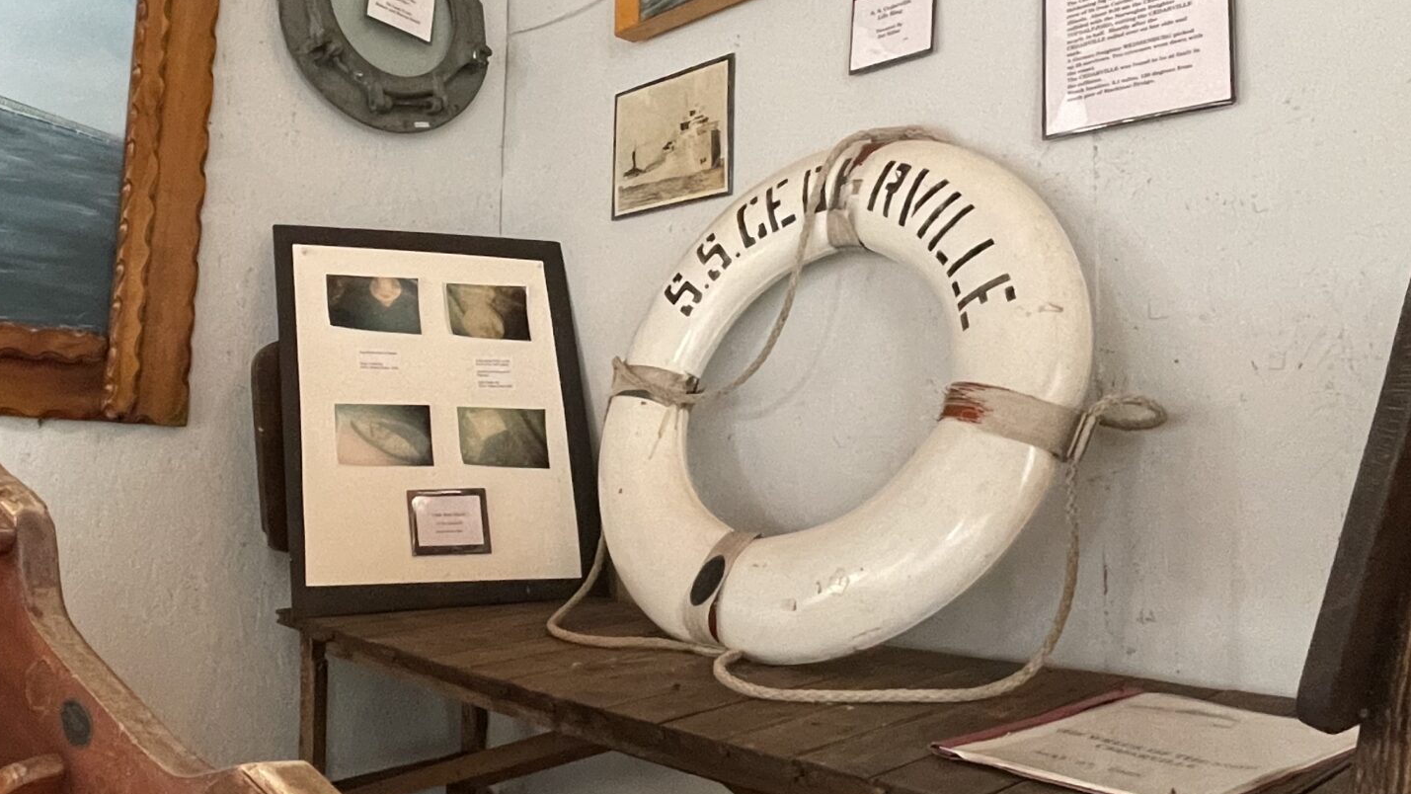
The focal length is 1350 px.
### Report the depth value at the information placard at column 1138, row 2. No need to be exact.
Approx. 175 cm

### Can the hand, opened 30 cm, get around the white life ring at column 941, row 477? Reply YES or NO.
NO

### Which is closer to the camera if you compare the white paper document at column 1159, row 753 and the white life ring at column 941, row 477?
The white paper document

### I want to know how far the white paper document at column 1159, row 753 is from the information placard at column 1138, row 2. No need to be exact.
Approx. 96 cm

